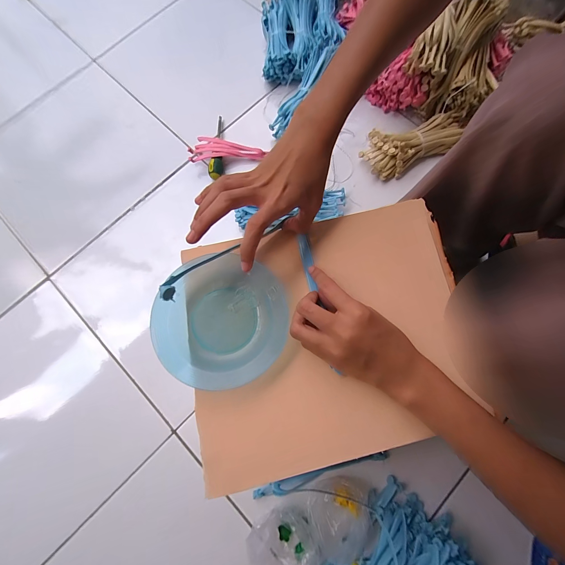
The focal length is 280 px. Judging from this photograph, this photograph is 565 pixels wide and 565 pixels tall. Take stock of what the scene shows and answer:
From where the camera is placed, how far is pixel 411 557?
1.323ft

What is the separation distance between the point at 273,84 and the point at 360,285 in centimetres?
57.3

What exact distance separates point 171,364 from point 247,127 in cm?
55.9

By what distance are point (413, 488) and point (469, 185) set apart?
476 millimetres

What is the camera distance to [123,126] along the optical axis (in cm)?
94.7

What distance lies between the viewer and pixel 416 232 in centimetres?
31.2

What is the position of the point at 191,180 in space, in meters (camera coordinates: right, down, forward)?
(-0.204, -0.228, 0.629)

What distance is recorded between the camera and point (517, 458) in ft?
0.712

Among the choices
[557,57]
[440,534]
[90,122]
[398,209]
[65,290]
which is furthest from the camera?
[90,122]

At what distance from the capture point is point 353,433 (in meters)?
0.274

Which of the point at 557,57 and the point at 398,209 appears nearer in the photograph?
the point at 557,57

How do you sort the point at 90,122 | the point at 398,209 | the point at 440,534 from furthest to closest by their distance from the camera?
the point at 90,122 > the point at 440,534 > the point at 398,209

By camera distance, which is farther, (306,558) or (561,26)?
(561,26)

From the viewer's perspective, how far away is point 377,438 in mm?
271

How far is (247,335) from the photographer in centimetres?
28.7

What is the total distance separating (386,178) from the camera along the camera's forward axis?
1.900 feet

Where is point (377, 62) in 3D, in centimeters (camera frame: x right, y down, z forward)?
(8.7, -20.1, 25.7)

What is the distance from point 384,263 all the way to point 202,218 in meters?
0.201

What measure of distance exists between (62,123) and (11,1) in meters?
0.281

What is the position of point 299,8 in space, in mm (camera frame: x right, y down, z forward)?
(36, -598, 613)

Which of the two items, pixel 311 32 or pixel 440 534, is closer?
pixel 440 534

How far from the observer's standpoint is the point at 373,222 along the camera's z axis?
0.321 meters

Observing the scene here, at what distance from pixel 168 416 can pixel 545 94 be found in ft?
2.038
